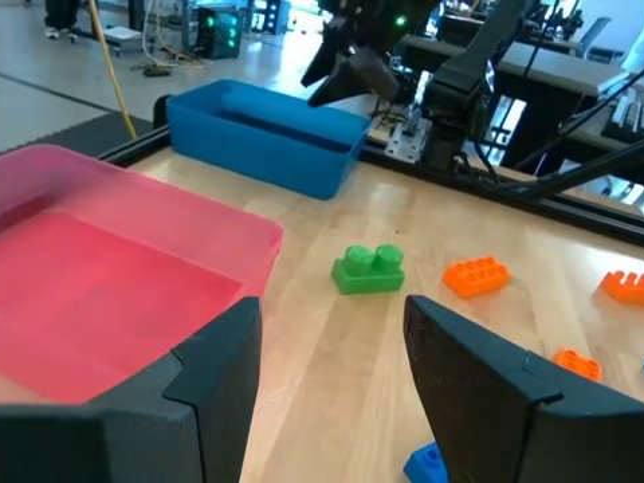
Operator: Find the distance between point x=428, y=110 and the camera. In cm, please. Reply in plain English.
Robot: Along the camera's viewing axis, point x=428, y=110 is 66.2 cm out.
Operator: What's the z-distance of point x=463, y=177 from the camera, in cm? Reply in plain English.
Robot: Point x=463, y=177 sits 68.4 cm from the camera.
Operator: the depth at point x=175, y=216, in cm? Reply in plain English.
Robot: The z-distance from the camera to point x=175, y=216 is 38.6 cm.
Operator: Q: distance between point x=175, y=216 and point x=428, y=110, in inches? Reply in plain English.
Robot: Taking depth into account, point x=175, y=216 and point x=428, y=110 are 17.2 in apart.
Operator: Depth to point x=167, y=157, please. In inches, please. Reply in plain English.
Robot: Relative to the camera, point x=167, y=157 sits at a depth of 22.6 in.
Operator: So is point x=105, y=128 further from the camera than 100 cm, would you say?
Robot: Yes
